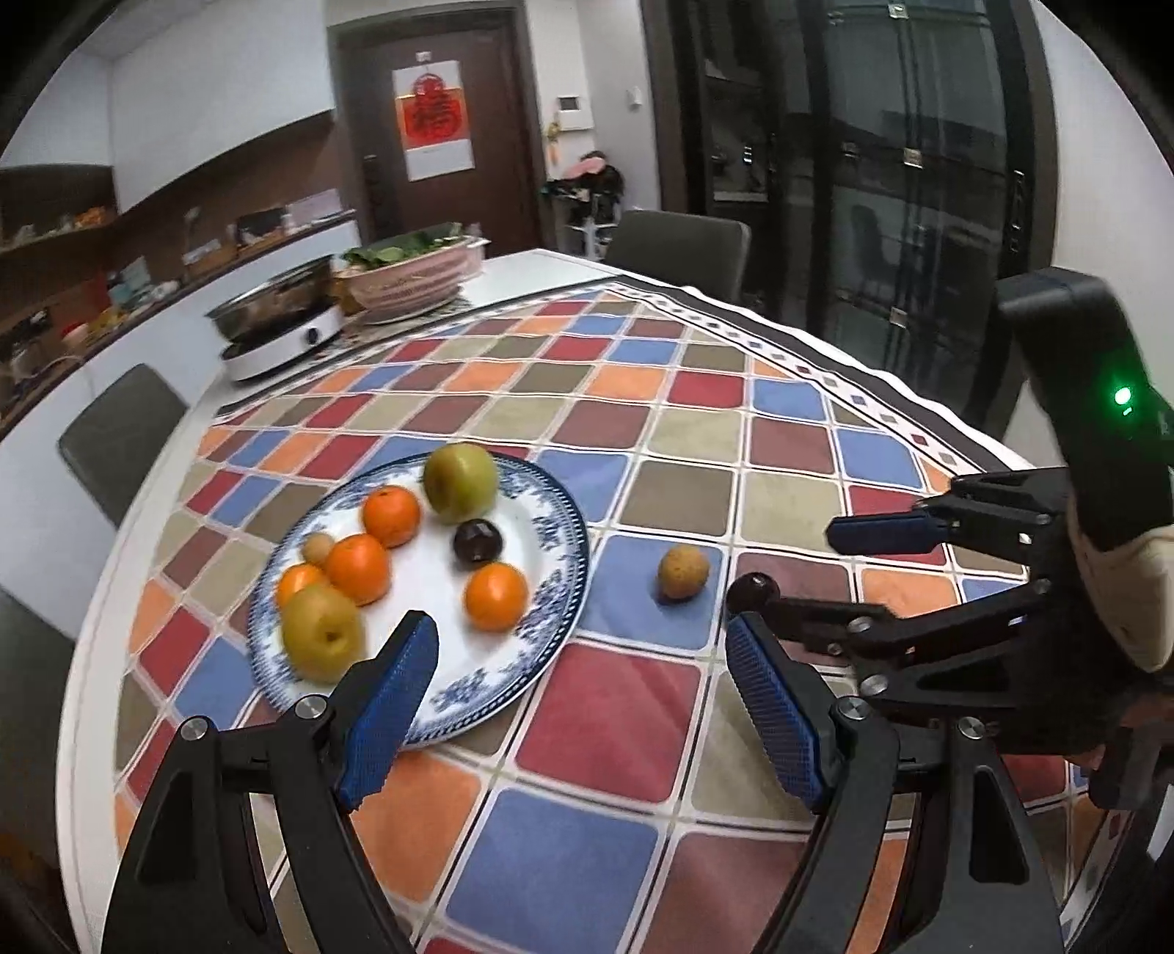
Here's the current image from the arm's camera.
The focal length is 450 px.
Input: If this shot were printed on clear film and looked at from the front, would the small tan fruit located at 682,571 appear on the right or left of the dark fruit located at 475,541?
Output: Right
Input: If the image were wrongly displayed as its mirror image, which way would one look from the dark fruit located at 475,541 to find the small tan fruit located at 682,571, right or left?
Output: Left
